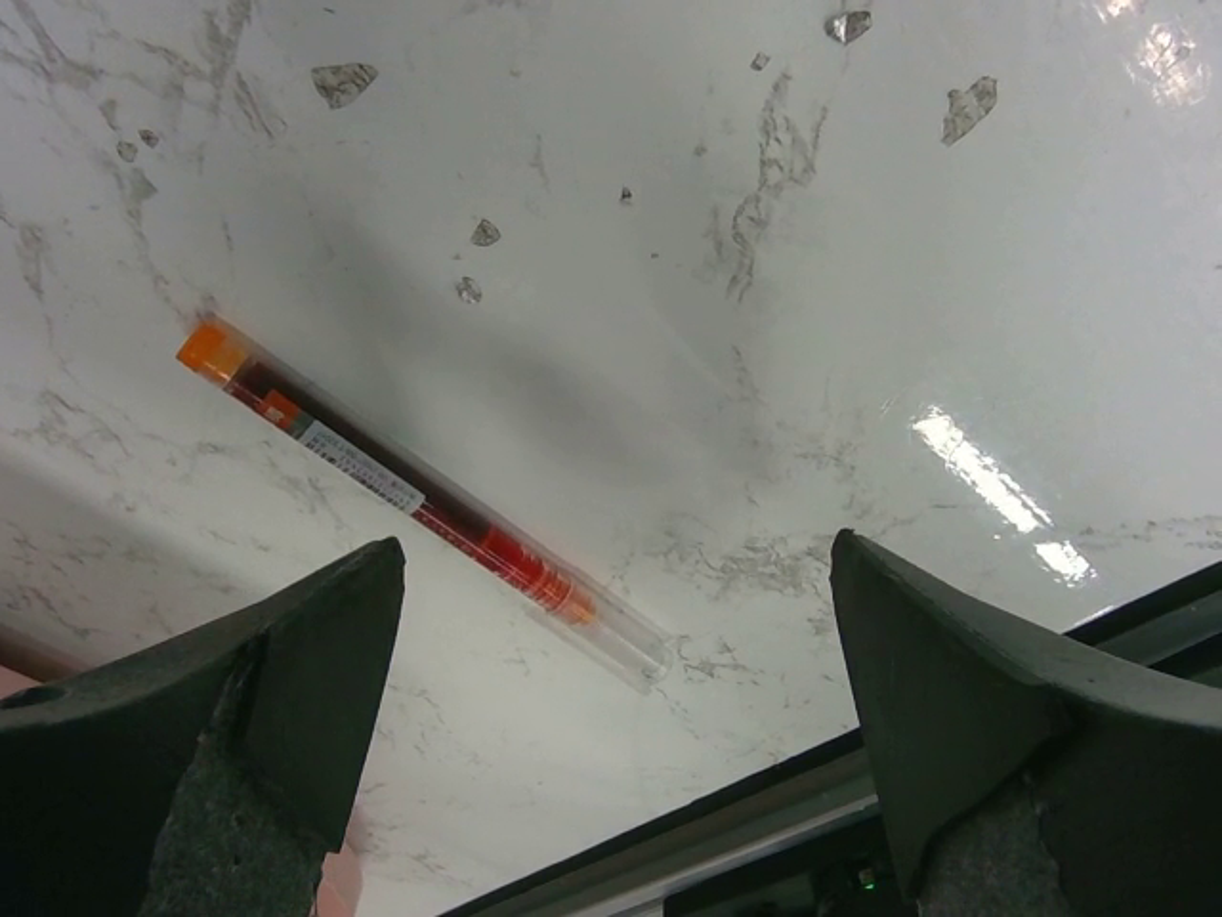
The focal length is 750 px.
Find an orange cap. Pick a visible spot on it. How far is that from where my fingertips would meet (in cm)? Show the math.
Where the fingertips would meet: pixel (613, 555), depth: about 14.9 cm
Orange cap: pixel (214, 352), depth: about 15.1 cm
Ahead = object depth - fingertip depth = 15.1 - 14.9 = 0.2 cm
Right of the fingertips: about -8.1 cm
Down from the fingertips: about -4.1 cm
Straight-line distance = sqrt(ahead^2 + right^2 + down^2) = sqrt(0.2^2 + (-8.1)^2 + (-4.1)^2) = 9.1 cm
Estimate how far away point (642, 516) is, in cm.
18.3
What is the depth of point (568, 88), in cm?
12.4
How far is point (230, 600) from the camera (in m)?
0.209
